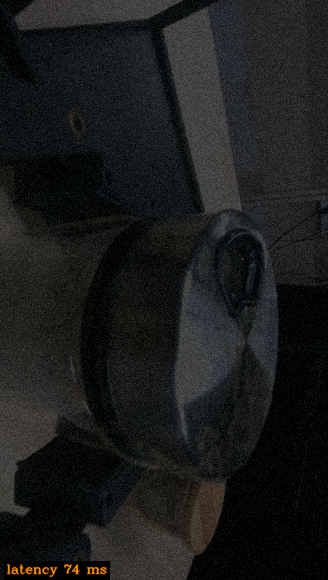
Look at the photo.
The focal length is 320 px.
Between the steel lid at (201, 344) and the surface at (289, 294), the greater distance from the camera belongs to the surface at (289, 294).
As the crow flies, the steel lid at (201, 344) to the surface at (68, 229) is 1.8 in.
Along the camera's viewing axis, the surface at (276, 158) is 63.0 in out.
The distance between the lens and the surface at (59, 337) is 2.4 in.
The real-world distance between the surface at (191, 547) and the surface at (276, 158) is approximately 67.0 in.
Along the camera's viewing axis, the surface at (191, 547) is 9.7 in out.
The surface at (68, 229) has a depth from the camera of 3.1 in.
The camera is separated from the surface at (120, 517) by 12.2 in.
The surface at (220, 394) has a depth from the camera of 2.4 in.
